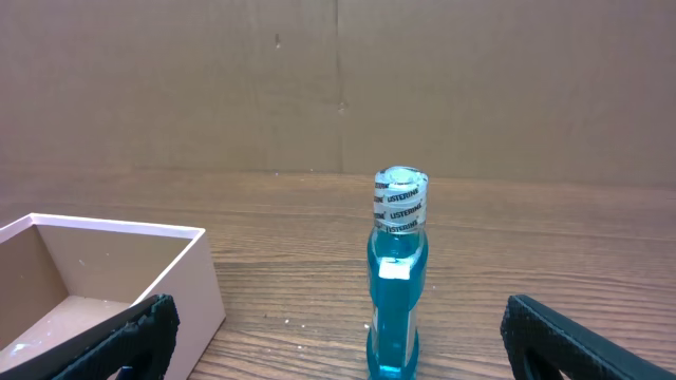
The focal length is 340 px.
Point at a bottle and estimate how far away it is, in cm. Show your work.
Position in the image: (397, 239)
Edges: (368, 273), (425, 273)
Span in pixels = 425 - 368 = 57 px
Real span: about 3.4 cm
Distance from the camera = focal length * real span / span in pixels = 340 * 3.4 / 57 = 20.3 cm
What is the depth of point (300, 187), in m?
0.596
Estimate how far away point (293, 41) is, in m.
0.548
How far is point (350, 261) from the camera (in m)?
0.406
